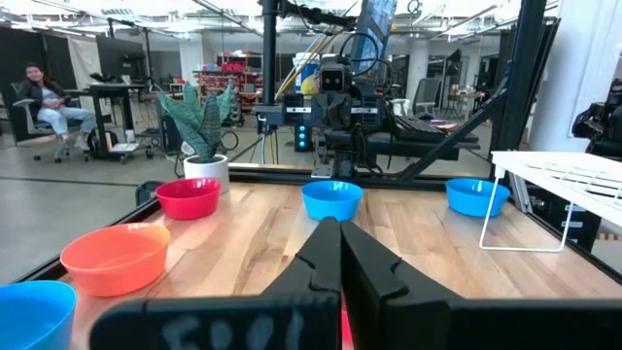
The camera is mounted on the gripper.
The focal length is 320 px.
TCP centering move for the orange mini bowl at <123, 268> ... Left: 8.0 inches, down: 5.5 inches.
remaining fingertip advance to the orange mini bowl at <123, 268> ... 6.6 inches.
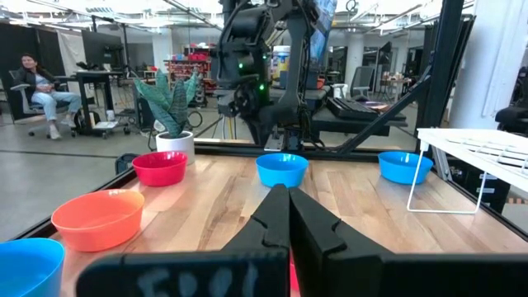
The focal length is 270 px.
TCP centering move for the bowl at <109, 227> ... Left: 7.9 inches, down: 5.5 inches.
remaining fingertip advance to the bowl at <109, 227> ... 6.7 inches.
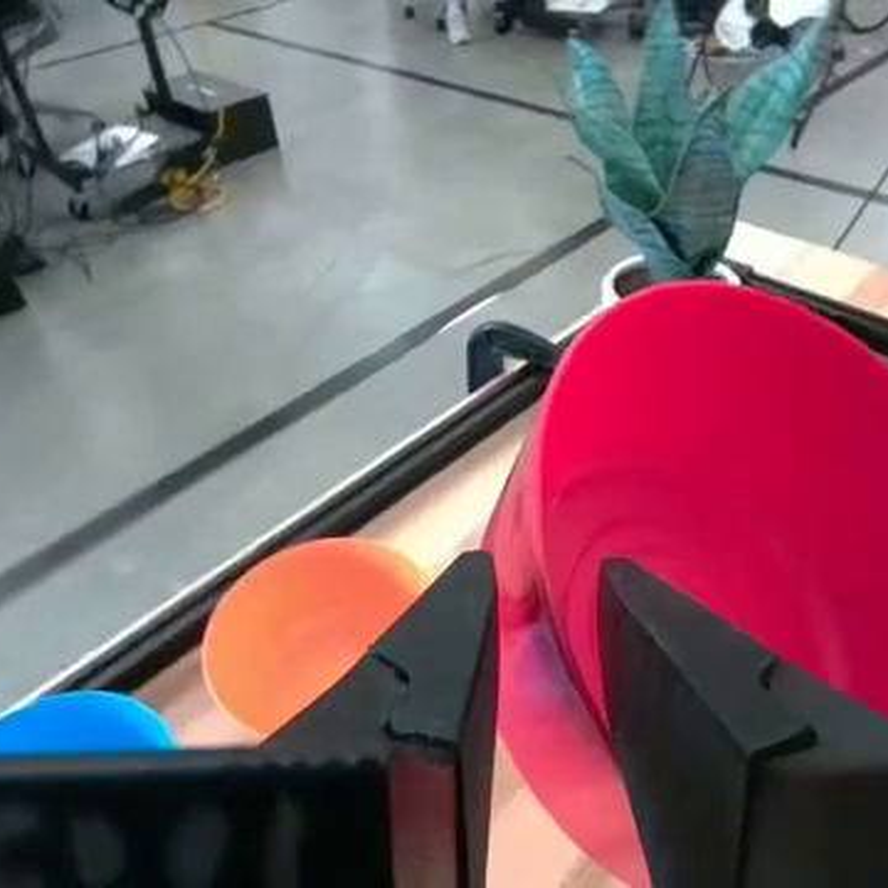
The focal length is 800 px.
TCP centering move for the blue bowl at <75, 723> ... Left: 7.8 inches, down: 7.4 inches.
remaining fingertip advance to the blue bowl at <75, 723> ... 8.1 inches.
